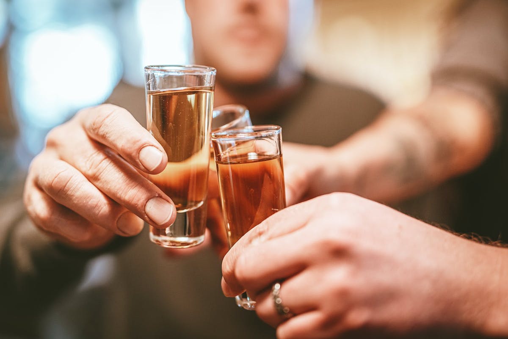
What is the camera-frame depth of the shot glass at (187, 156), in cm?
29.7
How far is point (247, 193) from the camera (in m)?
0.297
